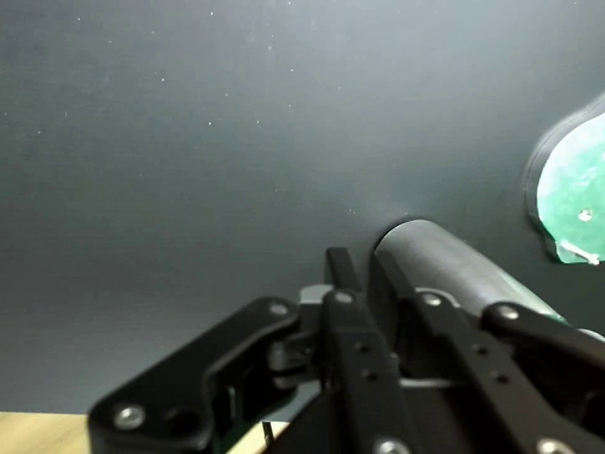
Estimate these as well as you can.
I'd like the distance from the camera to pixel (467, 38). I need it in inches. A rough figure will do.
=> 18 in
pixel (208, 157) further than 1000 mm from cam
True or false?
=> false
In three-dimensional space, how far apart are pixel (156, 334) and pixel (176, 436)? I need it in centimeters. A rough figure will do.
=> 43 cm
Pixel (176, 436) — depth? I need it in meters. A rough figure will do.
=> 0.08 m
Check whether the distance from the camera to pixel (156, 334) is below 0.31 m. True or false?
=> false
